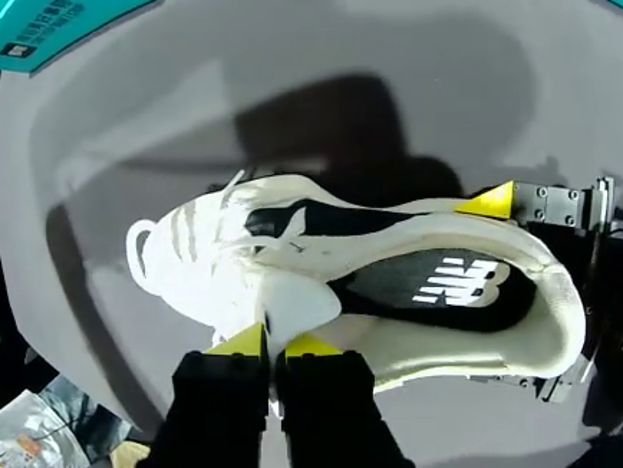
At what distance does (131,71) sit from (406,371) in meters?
0.352

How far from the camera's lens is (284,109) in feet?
0.703

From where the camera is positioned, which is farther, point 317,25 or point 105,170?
point 105,170

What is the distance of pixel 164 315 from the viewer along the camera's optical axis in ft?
0.950

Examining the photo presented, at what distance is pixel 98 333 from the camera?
344 mm

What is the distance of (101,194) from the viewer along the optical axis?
0.940 ft

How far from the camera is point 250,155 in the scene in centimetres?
22.9

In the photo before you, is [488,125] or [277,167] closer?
[488,125]

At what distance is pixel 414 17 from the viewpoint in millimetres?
173

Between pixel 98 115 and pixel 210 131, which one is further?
pixel 98 115

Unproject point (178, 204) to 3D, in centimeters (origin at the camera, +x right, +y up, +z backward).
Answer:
(-12.0, 2.6, -25.6)

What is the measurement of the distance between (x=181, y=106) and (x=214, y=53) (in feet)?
0.186

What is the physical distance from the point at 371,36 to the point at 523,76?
0.120 m

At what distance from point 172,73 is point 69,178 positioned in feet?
0.714

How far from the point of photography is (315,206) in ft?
0.527

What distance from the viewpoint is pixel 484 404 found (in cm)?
21.7

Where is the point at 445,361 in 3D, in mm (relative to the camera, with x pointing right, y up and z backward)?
(67, -64, -132)

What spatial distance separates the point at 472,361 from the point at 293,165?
17.6 centimetres

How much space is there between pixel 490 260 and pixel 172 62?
0.302 metres

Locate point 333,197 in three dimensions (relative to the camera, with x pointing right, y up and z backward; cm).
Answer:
(1.5, 2.5, -20.8)

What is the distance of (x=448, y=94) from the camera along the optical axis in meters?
0.181
